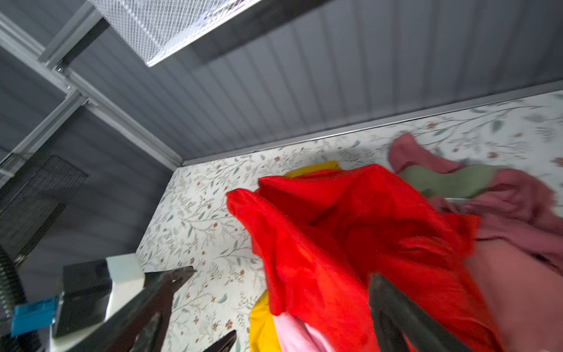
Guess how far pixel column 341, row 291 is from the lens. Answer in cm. Roughly 19 cm from the viewpoint.
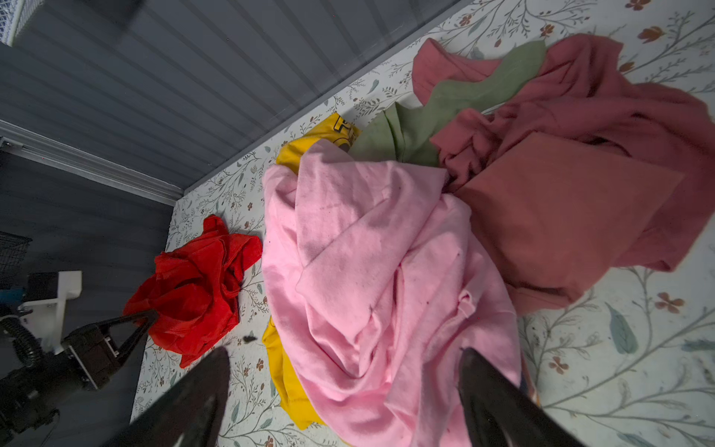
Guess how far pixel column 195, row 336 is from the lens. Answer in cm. Roughly 44 cm from the viewpoint.
